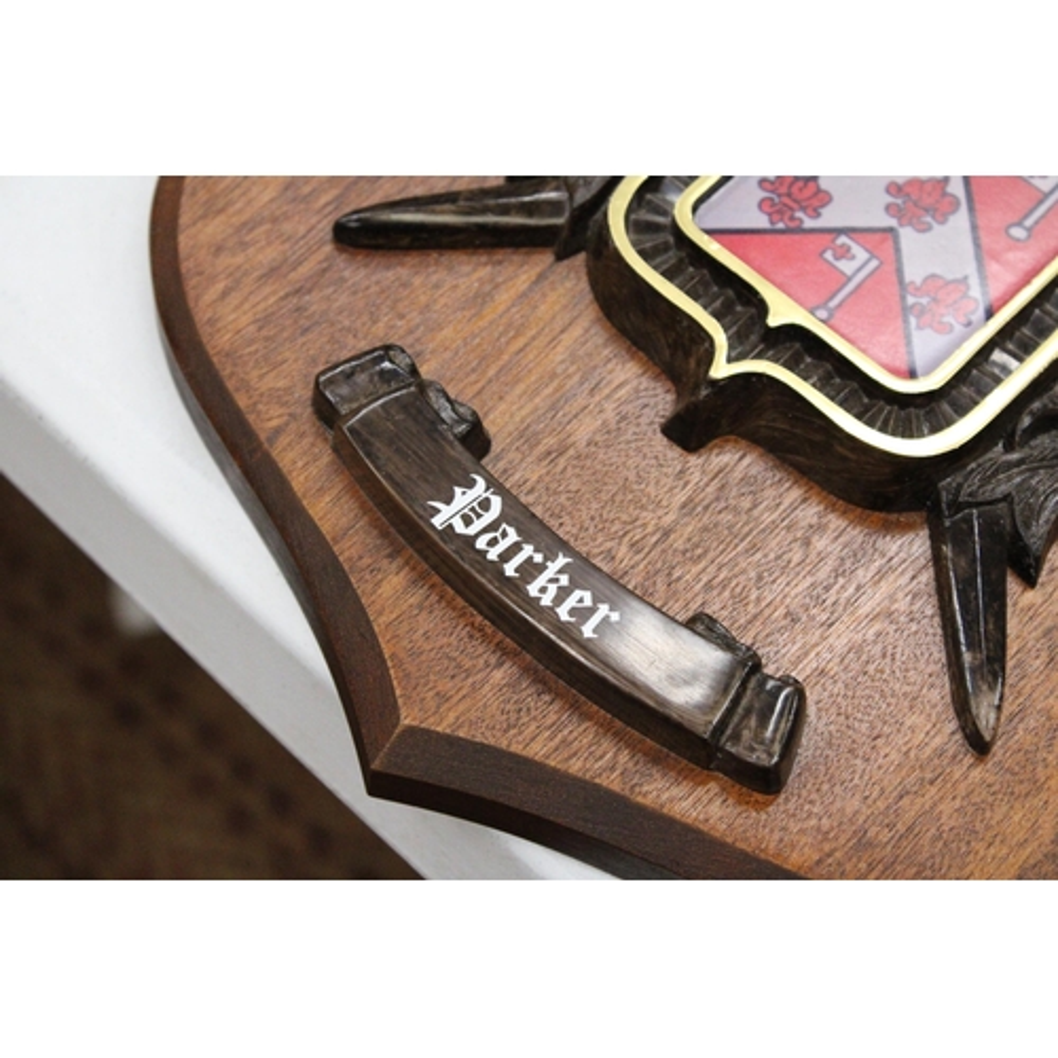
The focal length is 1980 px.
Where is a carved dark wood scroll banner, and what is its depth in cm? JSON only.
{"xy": [553, 578], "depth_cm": 47.0}
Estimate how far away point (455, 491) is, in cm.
48.1
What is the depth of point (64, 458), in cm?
54.6
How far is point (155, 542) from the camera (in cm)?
53.9
